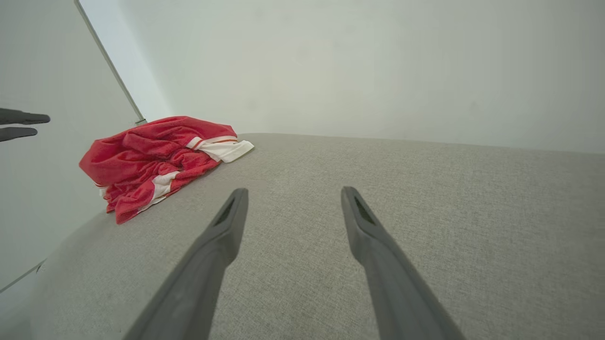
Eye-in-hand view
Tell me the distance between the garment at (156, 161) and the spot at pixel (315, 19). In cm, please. 43.7 centimetres.
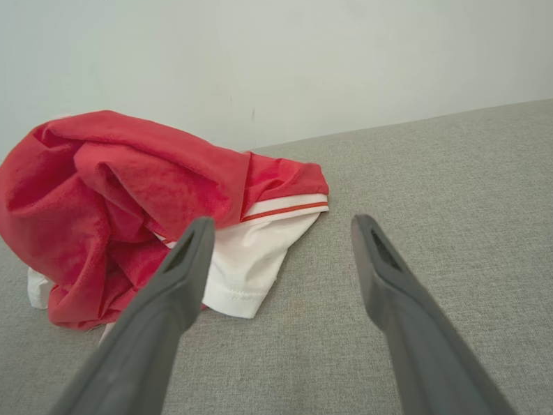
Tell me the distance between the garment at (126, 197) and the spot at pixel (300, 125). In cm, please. 47.2 centimetres.
